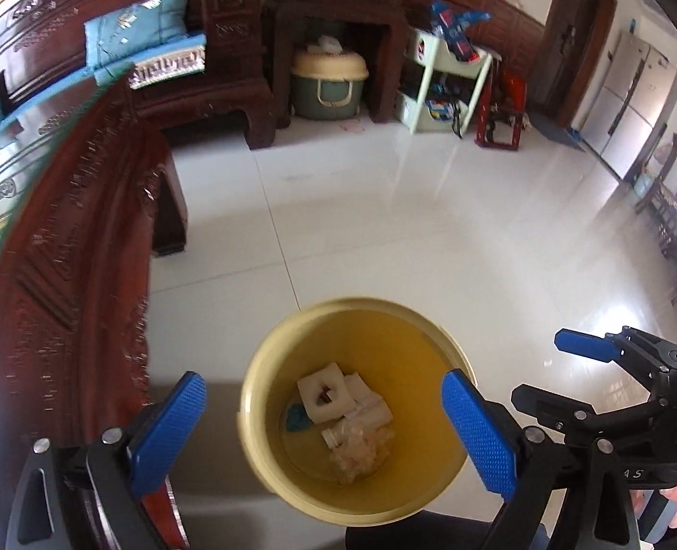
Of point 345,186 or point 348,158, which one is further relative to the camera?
point 348,158

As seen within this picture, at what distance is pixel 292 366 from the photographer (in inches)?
17.20

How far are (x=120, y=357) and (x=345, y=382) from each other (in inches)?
14.99

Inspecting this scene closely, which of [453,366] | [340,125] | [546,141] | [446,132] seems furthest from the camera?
[546,141]

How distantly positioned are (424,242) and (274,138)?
712 millimetres

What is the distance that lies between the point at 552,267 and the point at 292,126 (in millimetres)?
1185

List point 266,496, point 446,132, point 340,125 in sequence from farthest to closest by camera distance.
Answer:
point 446,132 > point 340,125 > point 266,496

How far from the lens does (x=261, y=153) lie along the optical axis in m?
1.00

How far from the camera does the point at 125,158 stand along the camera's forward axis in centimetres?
35.8

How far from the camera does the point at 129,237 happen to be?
12.99 inches

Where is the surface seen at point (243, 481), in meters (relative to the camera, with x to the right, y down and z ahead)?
(-0.174, 0.386, 0.431)

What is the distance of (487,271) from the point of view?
0.81 meters

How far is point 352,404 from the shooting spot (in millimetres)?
487

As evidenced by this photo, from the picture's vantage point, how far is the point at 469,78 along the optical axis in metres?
1.17

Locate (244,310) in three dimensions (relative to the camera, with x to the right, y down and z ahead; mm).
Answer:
(-211, 79, 636)

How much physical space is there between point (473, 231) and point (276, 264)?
0.64 metres

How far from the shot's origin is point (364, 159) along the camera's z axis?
1.05 m

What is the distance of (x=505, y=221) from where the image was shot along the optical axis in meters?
0.97

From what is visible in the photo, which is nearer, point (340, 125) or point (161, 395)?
point (161, 395)

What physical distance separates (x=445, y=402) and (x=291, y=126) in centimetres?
127.2

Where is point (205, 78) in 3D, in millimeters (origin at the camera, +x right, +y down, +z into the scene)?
(-414, -639, 721)

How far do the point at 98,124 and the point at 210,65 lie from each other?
0.63 metres

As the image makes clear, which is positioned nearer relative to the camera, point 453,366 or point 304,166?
point 453,366
